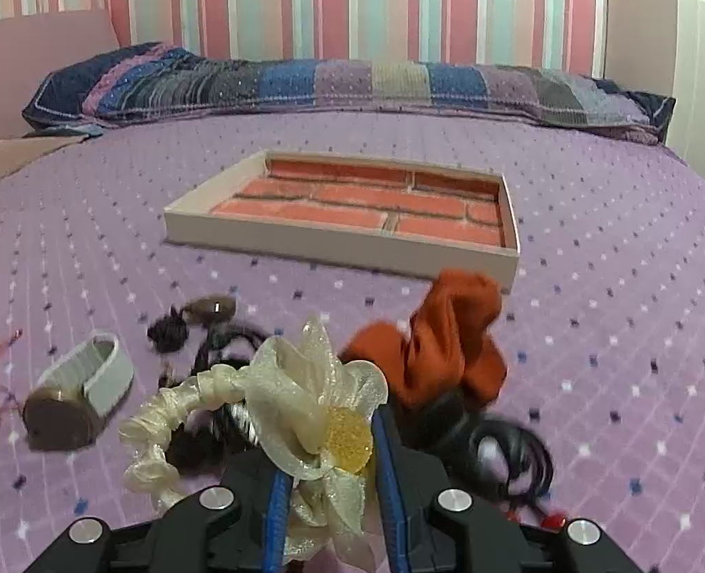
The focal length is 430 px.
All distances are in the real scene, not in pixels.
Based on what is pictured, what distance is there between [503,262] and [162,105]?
125.1 cm

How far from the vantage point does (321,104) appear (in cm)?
114.0

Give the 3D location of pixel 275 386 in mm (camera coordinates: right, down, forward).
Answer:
(-19, 24, 102)

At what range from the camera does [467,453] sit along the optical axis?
0.16m

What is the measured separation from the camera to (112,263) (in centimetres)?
37.2

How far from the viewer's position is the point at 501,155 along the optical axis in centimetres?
73.8

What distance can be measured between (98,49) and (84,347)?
200.5 cm

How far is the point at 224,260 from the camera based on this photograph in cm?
37.8

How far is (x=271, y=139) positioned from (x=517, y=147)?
49.6 cm

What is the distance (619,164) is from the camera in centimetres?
77.3

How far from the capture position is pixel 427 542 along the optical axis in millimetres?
65

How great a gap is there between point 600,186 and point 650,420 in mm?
529

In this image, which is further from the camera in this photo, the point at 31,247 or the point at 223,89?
the point at 223,89

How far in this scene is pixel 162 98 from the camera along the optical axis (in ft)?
3.91

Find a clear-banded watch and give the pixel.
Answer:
(87, 386)

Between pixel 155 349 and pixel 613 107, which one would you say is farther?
pixel 613 107

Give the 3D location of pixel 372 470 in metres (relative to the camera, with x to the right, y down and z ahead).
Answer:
(0.006, 0.047, 0.102)

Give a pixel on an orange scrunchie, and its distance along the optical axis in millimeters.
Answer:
(441, 337), 175 millimeters

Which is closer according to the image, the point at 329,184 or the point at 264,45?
the point at 329,184
